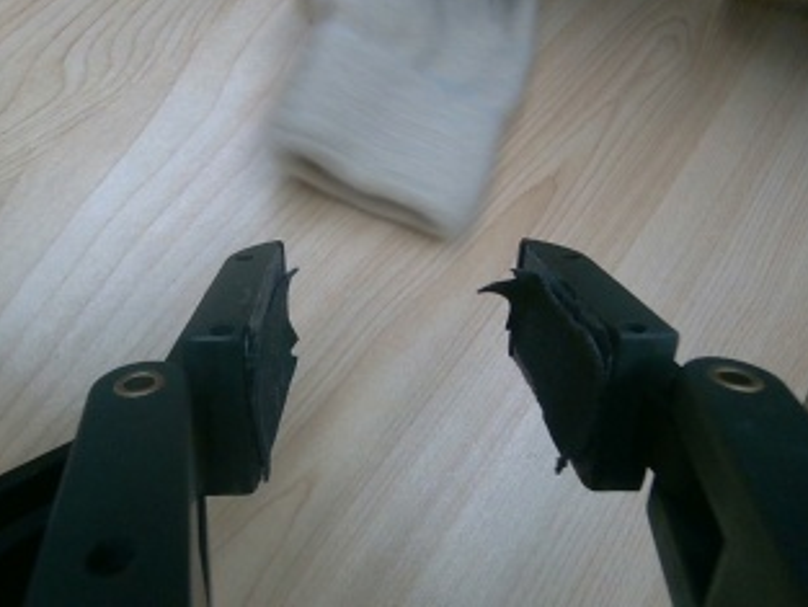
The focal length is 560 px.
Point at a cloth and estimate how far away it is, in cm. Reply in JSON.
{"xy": [406, 112], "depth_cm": 20.4}
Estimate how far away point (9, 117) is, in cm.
18.7
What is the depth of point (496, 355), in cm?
18.9
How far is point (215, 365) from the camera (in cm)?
7.9
